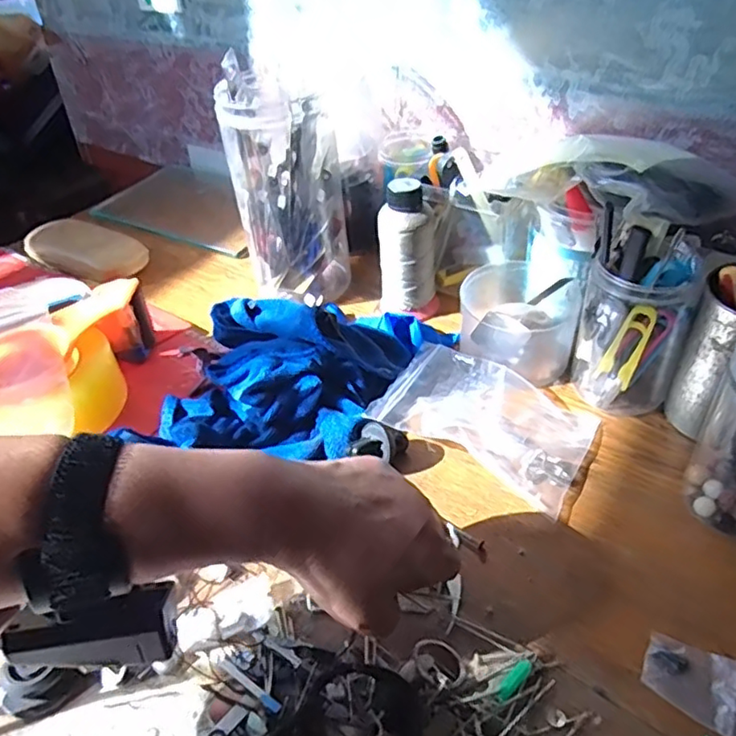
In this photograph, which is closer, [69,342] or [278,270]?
[69,342]

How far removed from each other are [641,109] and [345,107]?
0.310 meters

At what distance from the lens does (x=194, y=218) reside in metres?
0.813

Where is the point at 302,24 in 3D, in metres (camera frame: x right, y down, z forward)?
(-0.070, -0.368, 0.661)

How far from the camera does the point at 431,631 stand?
35.2cm

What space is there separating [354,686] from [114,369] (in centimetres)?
29.4

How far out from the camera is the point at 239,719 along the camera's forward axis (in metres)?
0.315

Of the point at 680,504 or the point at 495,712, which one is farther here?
the point at 680,504

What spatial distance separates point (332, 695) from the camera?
0.323 metres

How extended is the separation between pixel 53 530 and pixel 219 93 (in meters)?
0.388

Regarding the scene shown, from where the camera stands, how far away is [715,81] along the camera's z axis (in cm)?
48.0

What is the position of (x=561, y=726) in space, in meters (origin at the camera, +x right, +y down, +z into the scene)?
(0.097, 0.180, 0.309)

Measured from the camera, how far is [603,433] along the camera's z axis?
1.522ft

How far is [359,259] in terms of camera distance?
0.677 meters

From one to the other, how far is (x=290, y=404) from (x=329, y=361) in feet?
0.140

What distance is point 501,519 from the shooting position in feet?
1.352

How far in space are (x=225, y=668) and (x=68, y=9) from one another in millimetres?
897

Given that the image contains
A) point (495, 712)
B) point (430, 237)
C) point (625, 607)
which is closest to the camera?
point (495, 712)

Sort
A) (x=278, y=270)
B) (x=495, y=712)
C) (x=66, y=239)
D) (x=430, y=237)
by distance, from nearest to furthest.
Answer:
(x=495, y=712) → (x=430, y=237) → (x=278, y=270) → (x=66, y=239)

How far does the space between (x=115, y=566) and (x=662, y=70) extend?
527 millimetres

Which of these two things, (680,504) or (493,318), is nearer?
(680,504)

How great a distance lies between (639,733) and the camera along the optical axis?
306 mm

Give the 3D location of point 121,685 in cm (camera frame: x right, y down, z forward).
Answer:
(-13.3, 17.2, 33.3)
